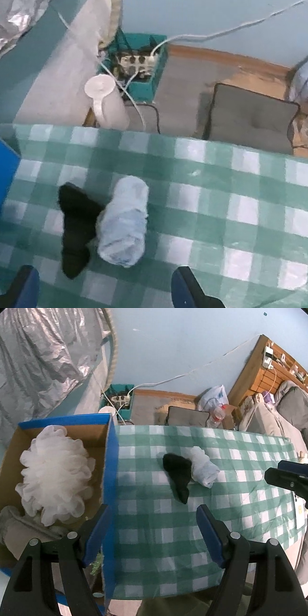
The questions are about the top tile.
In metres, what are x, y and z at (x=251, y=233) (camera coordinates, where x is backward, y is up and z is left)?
(-0.272, -0.080, -0.106)

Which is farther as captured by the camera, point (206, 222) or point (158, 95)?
point (158, 95)

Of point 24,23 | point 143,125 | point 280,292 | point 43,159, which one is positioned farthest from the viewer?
point 143,125

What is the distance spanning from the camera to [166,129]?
1.19m

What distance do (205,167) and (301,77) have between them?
1.02 m

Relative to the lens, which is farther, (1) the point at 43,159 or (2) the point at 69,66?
(2) the point at 69,66

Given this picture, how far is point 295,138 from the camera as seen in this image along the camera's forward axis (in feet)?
3.56

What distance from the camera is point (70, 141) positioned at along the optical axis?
350 millimetres

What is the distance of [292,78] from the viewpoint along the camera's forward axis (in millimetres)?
1219

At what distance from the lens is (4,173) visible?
320 millimetres

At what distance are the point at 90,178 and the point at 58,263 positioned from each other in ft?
0.35

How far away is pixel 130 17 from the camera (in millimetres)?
1223

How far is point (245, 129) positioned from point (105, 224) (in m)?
0.71

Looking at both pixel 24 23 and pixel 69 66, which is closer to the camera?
pixel 24 23

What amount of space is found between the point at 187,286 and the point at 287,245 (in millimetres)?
217

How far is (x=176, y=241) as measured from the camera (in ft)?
0.91

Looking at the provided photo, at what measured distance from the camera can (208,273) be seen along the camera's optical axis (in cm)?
25.7

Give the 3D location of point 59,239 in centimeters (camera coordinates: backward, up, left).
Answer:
(-29.0, -9.7, 10.8)

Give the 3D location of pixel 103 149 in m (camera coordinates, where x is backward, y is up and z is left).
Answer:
(-0.339, 0.007, 0.062)

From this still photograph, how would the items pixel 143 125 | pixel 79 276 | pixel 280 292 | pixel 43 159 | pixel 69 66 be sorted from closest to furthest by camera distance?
pixel 280 292 → pixel 79 276 → pixel 43 159 → pixel 69 66 → pixel 143 125

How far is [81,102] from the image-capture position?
114.6 centimetres

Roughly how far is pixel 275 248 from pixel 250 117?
0.66m

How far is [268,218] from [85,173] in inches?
8.67
